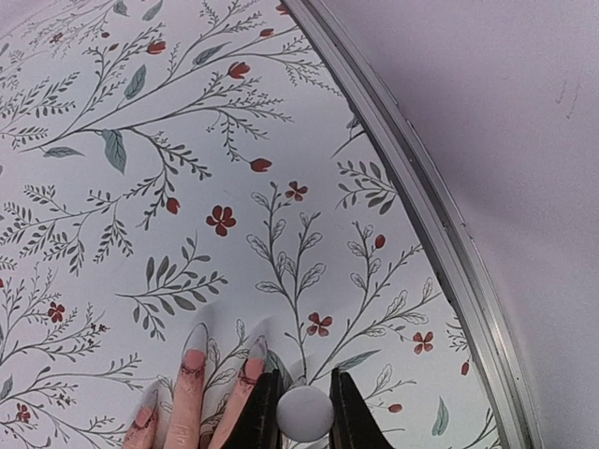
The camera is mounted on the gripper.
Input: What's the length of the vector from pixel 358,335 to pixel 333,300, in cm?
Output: 2.4 centimetres
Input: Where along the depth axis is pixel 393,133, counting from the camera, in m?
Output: 0.249 metres
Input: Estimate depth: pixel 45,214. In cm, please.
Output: 17.0 centimetres
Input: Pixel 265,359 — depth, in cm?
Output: 15.0 centimetres
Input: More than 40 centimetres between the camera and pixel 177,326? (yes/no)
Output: No
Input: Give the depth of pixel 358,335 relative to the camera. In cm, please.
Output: 16.6 centimetres
